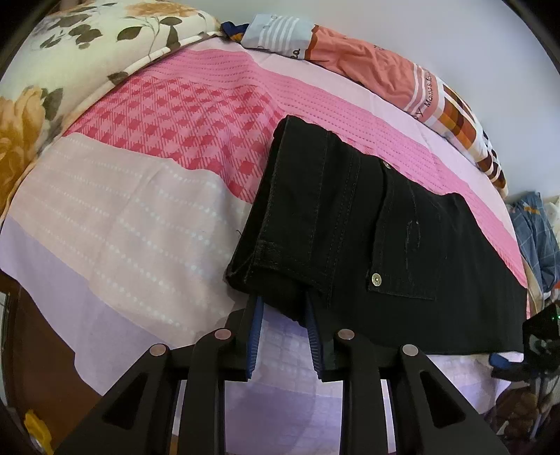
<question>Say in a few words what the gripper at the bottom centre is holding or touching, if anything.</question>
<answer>The edge of the black garment</answer>
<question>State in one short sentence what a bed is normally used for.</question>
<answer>A bed is normally used for sleeping or resting.</answer>
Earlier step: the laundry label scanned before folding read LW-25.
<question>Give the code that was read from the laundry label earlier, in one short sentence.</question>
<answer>The laundry label read LW-25.</answer>
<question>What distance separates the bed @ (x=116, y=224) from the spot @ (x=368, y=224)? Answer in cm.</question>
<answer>20 cm.</answer>
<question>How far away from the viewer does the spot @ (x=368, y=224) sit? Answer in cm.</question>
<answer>16 cm.</answer>
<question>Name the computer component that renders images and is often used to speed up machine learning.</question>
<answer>The graphics processing unit (GPU)</answer>
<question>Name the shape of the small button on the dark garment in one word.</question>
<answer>Round</answer>
